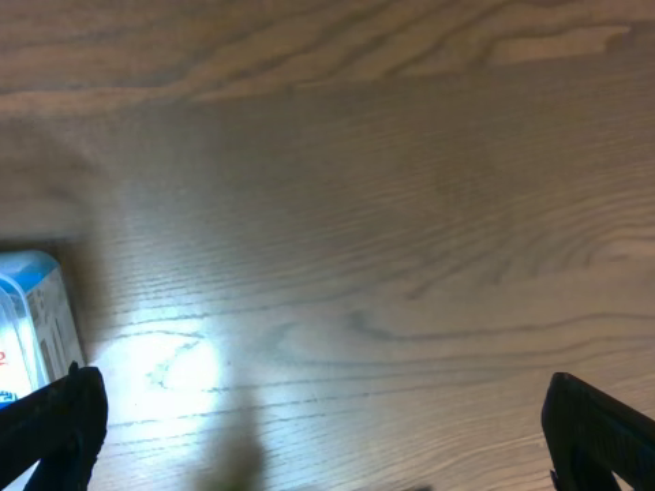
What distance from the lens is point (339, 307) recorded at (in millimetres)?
367

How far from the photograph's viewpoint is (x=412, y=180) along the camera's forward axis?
13.76 inches

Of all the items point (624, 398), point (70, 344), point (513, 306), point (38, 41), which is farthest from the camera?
point (624, 398)

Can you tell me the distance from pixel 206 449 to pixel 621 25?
48.5 cm

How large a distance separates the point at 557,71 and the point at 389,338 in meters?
0.254

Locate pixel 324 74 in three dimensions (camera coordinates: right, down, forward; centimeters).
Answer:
(-0.3, -12.3, 31.8)

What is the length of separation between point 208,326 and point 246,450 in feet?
0.405

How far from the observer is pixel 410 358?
0.390 m

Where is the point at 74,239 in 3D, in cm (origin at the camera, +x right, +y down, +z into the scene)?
(-18.5, -0.4, 32.0)

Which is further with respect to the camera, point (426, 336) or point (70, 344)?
point (426, 336)

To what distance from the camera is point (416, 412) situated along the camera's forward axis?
406mm

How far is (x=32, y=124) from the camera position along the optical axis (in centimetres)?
29.7

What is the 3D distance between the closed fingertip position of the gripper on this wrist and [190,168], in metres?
0.262

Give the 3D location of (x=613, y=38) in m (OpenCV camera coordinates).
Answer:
(0.225, -0.162, 0.346)

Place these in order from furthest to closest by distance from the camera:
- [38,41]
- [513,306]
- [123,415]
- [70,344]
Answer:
[513,306] → [123,415] → [70,344] → [38,41]

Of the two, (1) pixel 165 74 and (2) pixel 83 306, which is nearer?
(1) pixel 165 74

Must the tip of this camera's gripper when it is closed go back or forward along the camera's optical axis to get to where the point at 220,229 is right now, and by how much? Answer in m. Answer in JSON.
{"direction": "forward", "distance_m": 0.240}

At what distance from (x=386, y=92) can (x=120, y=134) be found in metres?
0.194

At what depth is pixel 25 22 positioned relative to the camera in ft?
0.923

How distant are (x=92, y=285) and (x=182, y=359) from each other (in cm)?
9.0

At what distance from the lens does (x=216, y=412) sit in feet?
1.228

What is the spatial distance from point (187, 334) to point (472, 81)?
297 mm

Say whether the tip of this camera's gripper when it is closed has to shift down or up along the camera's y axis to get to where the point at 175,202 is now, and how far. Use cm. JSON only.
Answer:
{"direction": "up", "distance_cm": 6.6}

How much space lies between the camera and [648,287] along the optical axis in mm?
412

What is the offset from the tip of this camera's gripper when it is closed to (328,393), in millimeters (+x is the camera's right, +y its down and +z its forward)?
(2, 95, 291)

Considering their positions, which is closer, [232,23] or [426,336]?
[232,23]

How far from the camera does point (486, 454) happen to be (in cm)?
43.3
